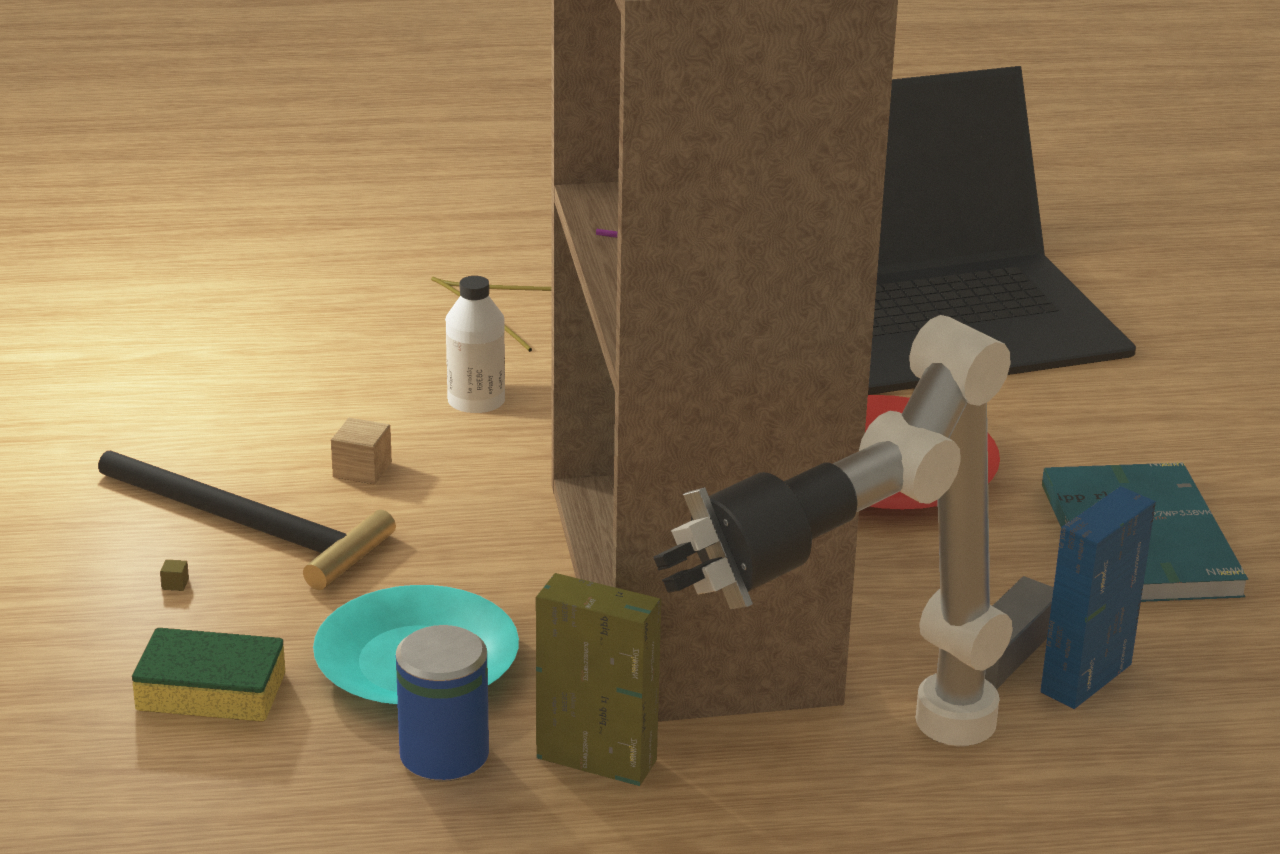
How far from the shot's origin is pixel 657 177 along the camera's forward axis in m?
1.81

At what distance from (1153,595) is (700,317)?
60.8 centimetres

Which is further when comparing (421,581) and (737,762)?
(421,581)

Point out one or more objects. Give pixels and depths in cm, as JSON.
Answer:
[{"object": "hammer", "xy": [259, 517], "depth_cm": 229.4}, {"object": "box", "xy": [597, 678], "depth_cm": 195.5}]

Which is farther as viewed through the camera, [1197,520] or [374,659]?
[1197,520]

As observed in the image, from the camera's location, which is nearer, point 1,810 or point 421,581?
point 1,810

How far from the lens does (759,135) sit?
180.5 centimetres

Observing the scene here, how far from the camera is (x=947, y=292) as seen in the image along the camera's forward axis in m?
2.74

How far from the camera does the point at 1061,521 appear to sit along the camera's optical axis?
2.34m

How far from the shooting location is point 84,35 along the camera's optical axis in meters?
3.39

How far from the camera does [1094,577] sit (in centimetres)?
202.7

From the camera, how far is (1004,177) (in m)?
2.81

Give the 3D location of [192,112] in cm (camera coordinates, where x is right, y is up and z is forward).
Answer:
(-58.2, 40.9, 316.4)

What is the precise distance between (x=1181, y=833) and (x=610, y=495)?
66.1 centimetres

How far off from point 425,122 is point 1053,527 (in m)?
1.16

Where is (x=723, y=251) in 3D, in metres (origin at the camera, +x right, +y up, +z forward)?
(0.064, 0.134, 1.850)

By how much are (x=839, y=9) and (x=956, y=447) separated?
33.6 centimetres

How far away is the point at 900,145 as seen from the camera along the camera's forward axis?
2780 mm
